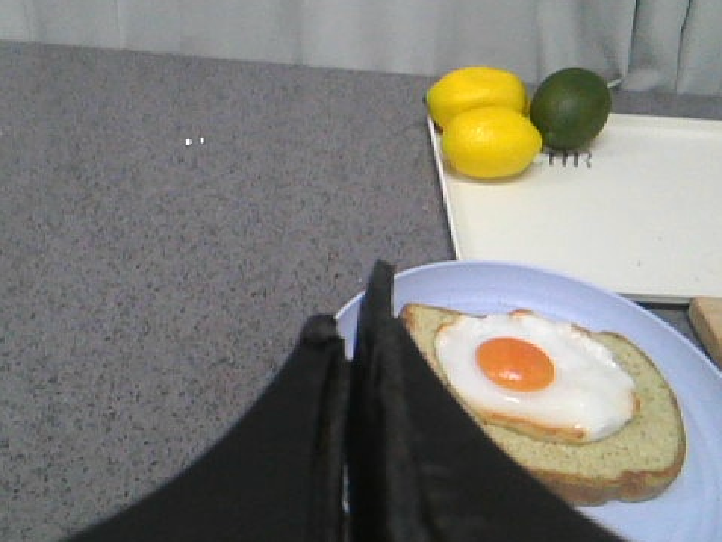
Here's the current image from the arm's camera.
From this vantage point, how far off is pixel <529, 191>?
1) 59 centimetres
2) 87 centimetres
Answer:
1)
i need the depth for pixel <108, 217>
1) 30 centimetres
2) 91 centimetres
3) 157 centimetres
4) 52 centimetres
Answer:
4)
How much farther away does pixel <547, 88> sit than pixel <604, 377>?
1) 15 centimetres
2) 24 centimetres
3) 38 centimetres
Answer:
2)
